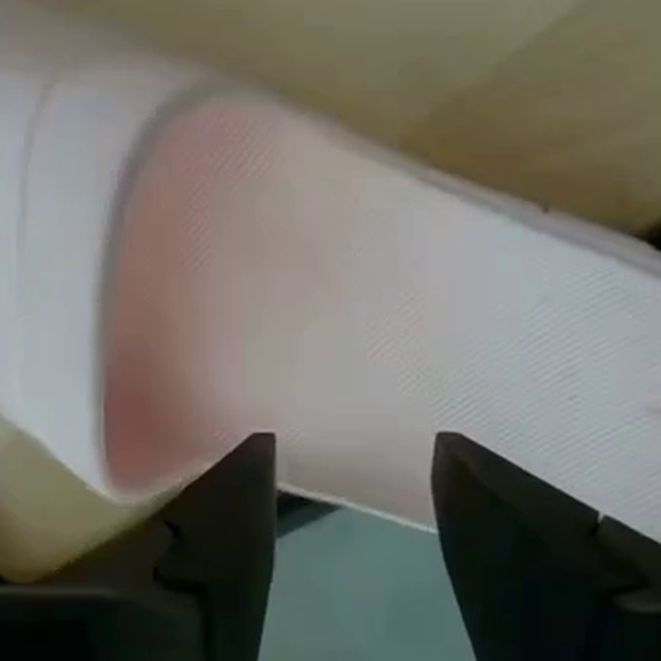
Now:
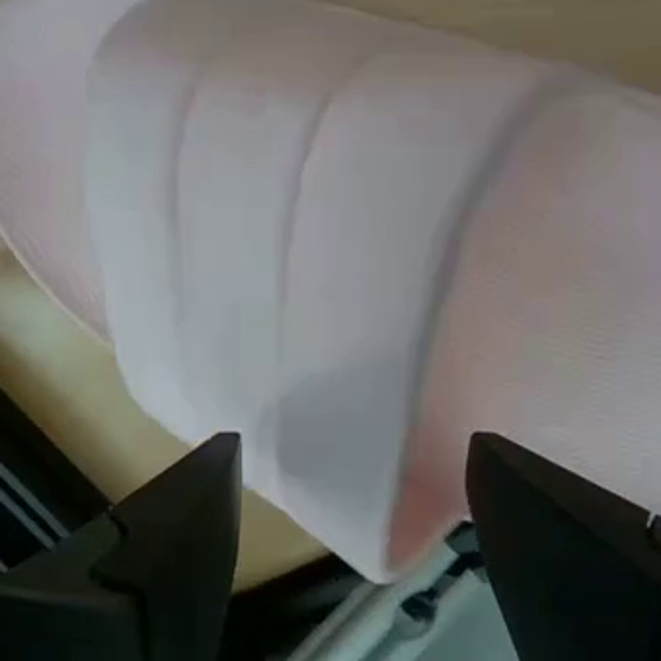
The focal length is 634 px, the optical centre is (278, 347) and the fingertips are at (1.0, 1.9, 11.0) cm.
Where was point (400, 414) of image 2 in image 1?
[86, 340]
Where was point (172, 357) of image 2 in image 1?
out of view
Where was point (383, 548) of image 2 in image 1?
[100, 461]
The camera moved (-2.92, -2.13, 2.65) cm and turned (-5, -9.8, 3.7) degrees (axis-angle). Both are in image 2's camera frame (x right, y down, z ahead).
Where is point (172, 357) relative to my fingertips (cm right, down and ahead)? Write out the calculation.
In image 1: out of view, so can't triangulate
Depth by eye ≈ 12.0 cm
Right of the camera = (x - centre x) · depth / focal length = (172 - 278) · 12.0 / 634 = -2.0 cm
Down from the camera = (y - centre y) · depth / focal length = (357 - 347) · 12.0 / 634 = 0.2 cm
From the fingertips = (right, down, depth) - fingertips = (-2.0, 0.2, 12.0) - (1.0, 1.9, 11.0) = (-3.0, -1.7, 1.0) cm
If I closed now, would that point be between the fingertips? no
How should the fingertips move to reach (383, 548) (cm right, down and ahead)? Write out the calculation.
In image 1: (100, 461)
Lens distortion: small
Without the rotation = (100, 461) rotated by (5, 9.8, -3.7) degrees = (220, 409)
Parallax in x = 220 - 383 = -163 px
Pixels from centre = 220 - 278 = -58 px
Depth = (focal length · move right - pixels from centre · move ahead) / parallax = (634 · (-2.92) - (-58) · 2.65) / (-163) = (-1851.28 - (-153.7)) / (-163) = -1697.58 / (-163) = 10.4 cm
Right of the camera = (x - centre x) · depth / focal length = (383 - 278) · 10.4 / 634 = 1.7 cm
Down from the camera = (y - centre y) · depth / focal length = (548 - 347) · 10.4 / 634 = 3.3 cm
From the fingertips = (right, down, depth) - fingertips = (1.7, 3.3, 10.4) - (1.0, 1.9, 11.0) = (0.7, 1.4, -0.6) cm
If I closed now, would that point be between the fingertips? maybe
